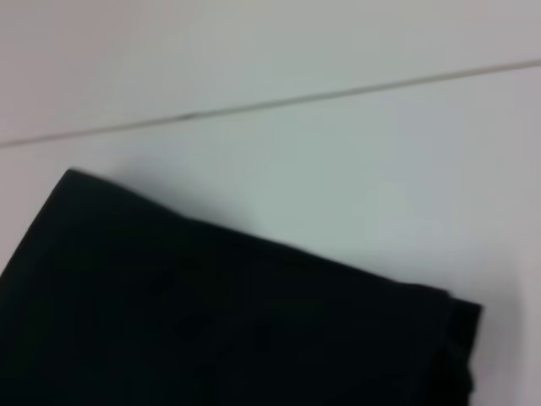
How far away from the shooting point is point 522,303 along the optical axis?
0.802 feet

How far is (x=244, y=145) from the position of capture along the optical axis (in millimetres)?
336

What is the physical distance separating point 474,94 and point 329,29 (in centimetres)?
11.4

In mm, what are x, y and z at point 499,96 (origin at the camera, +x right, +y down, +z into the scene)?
(130, -63, 300)

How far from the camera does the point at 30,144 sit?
0.395m

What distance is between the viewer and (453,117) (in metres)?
0.301

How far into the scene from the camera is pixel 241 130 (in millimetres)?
342

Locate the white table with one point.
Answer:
(338, 144)

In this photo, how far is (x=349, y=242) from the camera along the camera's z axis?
0.283 meters

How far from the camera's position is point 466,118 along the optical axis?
0.299m

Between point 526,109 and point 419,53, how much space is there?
7.6 cm

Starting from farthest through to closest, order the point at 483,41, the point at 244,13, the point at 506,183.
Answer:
the point at 244,13 > the point at 483,41 > the point at 506,183

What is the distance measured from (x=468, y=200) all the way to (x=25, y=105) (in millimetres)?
344

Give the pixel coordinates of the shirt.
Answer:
[212,321]

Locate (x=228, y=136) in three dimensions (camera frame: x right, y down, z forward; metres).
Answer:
(-0.031, -0.046, 0.343)

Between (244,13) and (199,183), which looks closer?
(199,183)

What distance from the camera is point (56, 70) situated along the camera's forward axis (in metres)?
0.426

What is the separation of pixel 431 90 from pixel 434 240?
10.0cm

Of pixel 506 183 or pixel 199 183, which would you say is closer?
pixel 506 183
